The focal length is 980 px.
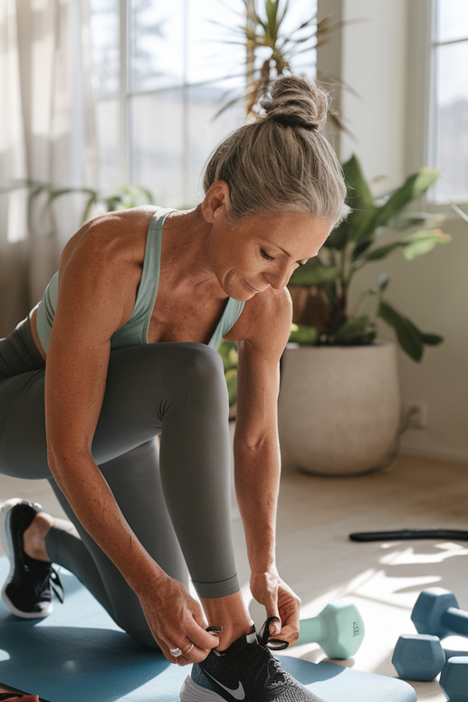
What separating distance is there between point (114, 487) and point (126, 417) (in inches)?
8.4

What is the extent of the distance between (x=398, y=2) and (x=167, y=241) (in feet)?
8.04

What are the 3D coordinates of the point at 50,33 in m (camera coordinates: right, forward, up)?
(-0.80, 4.32, 1.38)

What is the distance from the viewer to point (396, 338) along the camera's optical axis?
3.26 meters

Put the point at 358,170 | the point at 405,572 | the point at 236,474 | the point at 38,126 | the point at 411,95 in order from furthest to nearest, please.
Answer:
1. the point at 38,126
2. the point at 411,95
3. the point at 358,170
4. the point at 405,572
5. the point at 236,474

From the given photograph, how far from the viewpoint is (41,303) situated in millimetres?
1540

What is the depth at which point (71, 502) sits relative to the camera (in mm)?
1213

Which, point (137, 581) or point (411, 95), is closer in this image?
point (137, 581)

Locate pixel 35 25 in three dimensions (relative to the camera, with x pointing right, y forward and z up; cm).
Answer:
(-87, 434, 142)

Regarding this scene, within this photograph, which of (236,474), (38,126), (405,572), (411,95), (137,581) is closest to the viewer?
(137,581)

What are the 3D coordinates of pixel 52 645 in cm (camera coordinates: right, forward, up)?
(-30, 161, -49)

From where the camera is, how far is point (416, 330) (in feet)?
9.93

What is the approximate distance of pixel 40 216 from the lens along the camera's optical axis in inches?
169

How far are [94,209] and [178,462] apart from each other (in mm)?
3232

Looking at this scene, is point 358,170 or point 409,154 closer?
point 358,170

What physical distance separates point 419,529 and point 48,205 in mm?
2263

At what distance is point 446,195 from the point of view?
3.38 meters

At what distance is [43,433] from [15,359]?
0.79ft

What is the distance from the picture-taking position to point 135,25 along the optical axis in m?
4.39

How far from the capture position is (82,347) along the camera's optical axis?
124cm

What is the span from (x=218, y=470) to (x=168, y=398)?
0.39ft

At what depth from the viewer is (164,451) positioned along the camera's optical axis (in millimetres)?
1264

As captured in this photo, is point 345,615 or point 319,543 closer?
point 345,615
